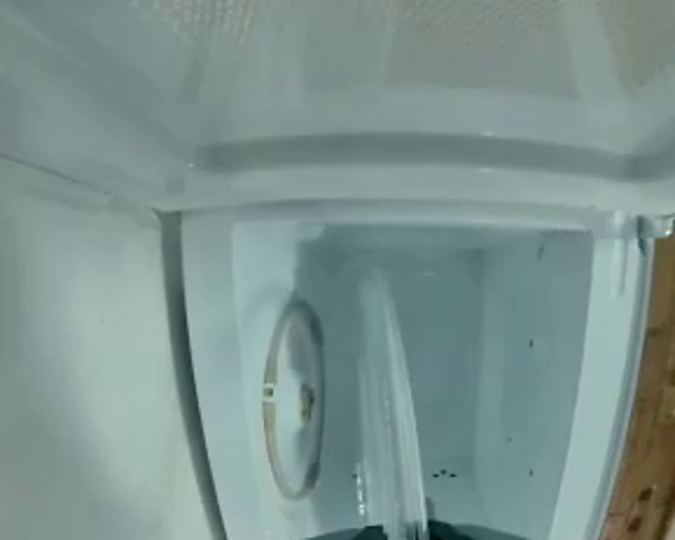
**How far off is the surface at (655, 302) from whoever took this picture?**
44 cm.

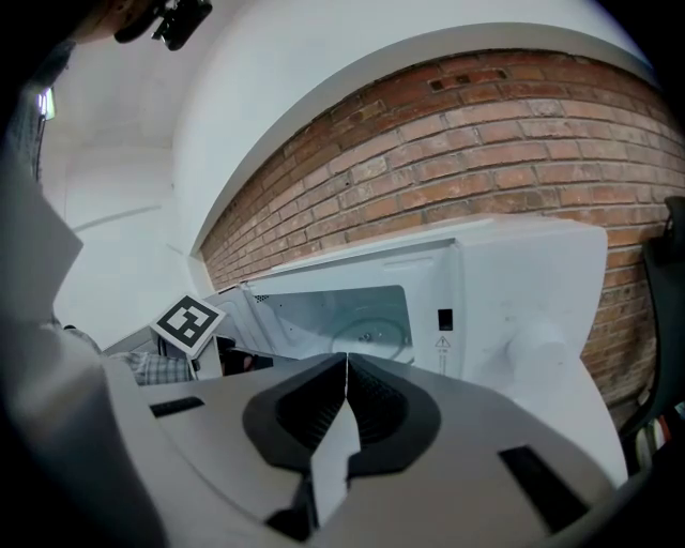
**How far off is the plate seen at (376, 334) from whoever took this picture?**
36 cm.

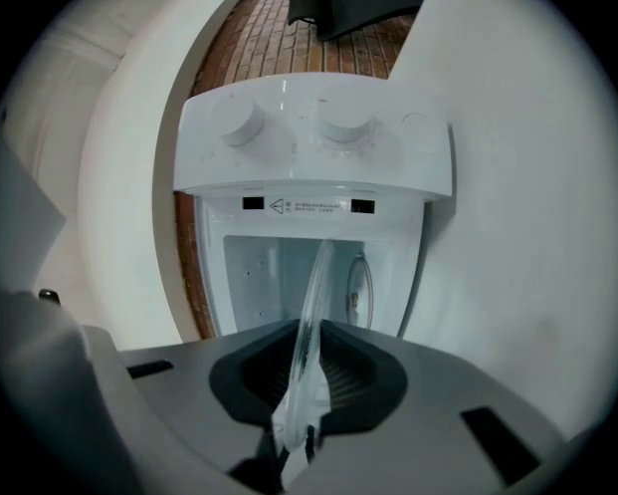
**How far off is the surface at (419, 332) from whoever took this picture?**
15 cm.

